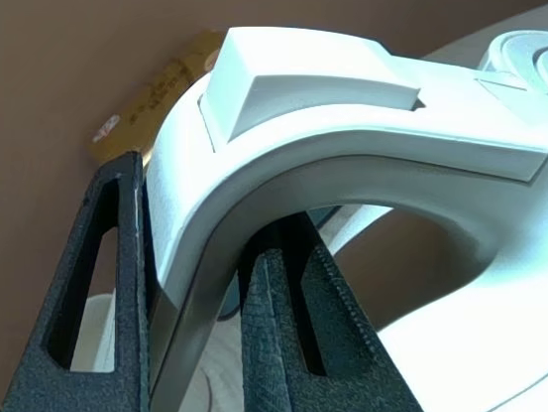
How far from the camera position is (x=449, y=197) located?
130 millimetres

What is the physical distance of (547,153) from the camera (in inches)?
5.13

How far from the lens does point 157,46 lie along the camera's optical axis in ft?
1.749

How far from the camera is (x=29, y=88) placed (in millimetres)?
478

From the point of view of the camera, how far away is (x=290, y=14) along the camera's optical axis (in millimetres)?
604

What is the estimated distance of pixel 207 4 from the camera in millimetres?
548

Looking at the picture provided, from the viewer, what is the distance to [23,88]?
47.5 cm

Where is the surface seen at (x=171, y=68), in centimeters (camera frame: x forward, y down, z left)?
(52.8, -11.2, 8.4)

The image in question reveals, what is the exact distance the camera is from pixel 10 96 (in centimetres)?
47.1

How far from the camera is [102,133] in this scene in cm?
52.0
